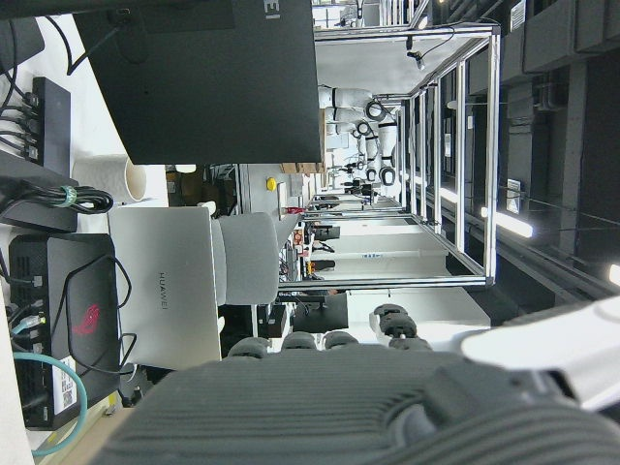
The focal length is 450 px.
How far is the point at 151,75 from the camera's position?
65.0cm

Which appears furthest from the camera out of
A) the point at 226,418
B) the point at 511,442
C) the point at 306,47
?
the point at 306,47

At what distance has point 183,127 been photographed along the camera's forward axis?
0.708m

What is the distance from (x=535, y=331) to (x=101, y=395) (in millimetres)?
751

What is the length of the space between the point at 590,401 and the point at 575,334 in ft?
0.069

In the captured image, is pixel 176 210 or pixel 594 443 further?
pixel 176 210

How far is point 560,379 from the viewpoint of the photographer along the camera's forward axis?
0.098m

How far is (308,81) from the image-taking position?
647 mm

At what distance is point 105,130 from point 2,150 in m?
0.269

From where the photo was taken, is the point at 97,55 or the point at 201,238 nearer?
the point at 97,55

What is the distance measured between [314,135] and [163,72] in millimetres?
238

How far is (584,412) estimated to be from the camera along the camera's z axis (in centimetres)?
7.2

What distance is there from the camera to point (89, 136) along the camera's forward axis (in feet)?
2.541

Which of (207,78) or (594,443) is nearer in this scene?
(594,443)

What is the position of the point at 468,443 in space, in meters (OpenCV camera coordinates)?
(0.022, 0.030, 0.064)

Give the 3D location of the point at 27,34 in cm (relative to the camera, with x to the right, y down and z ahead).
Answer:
(-39.3, -27.9, 61.8)

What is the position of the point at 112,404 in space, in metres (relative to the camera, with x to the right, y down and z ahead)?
(-0.344, 0.293, 0.777)

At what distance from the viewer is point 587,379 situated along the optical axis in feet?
0.466

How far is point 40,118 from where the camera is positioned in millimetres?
648

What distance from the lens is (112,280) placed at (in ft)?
2.558

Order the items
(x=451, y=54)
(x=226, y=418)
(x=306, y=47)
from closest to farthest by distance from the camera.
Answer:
(x=226, y=418)
(x=306, y=47)
(x=451, y=54)

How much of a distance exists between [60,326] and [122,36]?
1.379ft

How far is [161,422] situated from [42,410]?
623 millimetres
